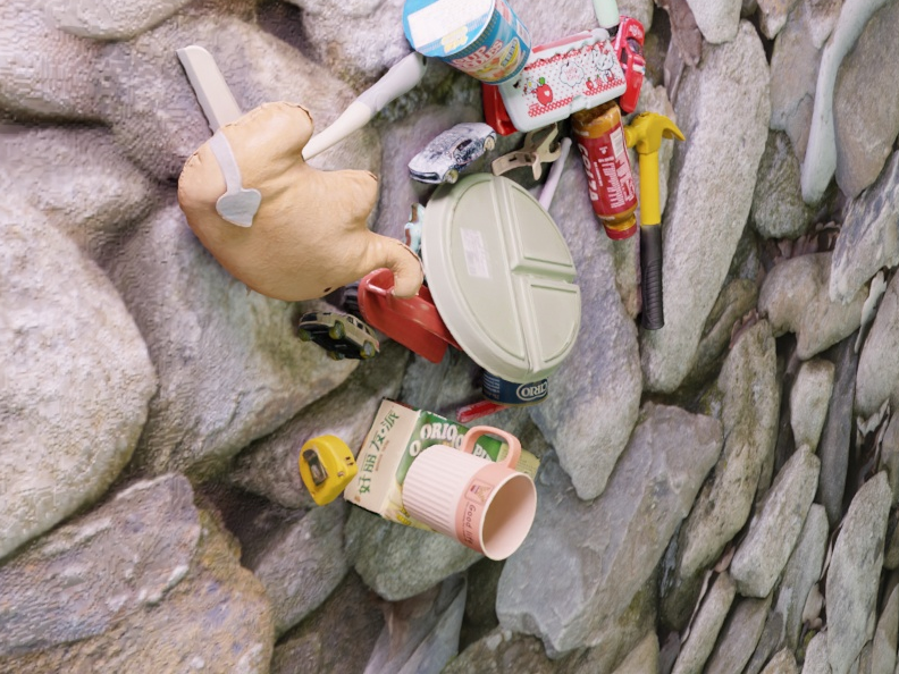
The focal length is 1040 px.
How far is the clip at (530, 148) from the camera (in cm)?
114.4
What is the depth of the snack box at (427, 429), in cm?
111.8
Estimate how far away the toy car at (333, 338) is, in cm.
96.4
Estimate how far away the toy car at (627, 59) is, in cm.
124.2
